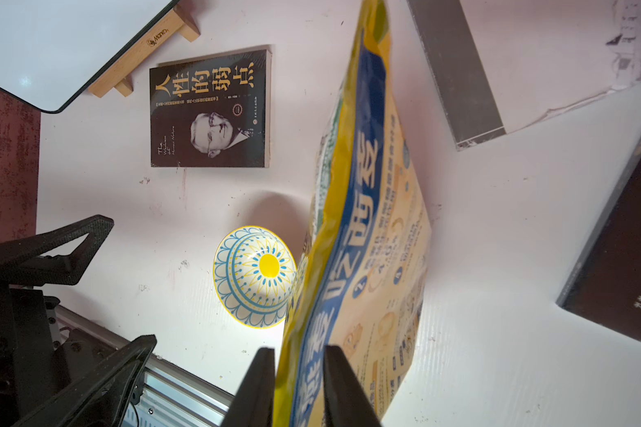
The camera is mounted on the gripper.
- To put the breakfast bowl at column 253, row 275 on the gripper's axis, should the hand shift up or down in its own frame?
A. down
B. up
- A. down
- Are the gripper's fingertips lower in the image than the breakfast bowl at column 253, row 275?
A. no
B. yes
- B. yes
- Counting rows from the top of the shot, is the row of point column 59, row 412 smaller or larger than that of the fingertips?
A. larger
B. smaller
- A. larger
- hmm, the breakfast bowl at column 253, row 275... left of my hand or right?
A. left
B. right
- A. left
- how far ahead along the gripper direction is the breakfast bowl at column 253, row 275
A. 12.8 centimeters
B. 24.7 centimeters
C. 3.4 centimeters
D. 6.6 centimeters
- B. 24.7 centimeters
